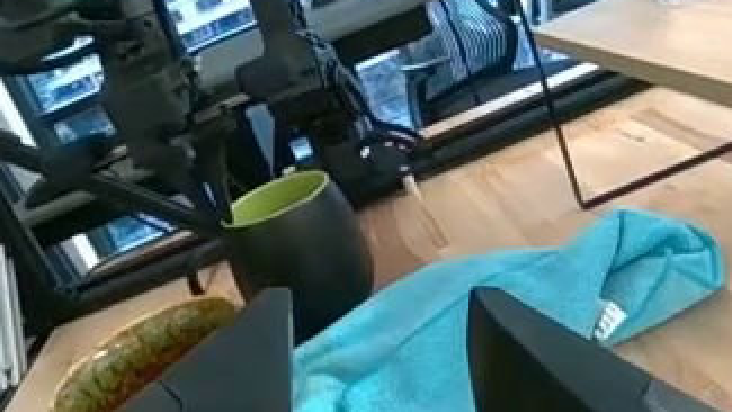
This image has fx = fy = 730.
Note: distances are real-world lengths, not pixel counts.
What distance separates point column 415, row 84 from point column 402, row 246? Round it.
approximately 211 cm

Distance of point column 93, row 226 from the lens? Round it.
approximately 105 cm

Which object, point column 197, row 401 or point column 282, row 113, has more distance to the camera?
point column 282, row 113

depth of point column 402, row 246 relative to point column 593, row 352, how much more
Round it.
approximately 56 cm

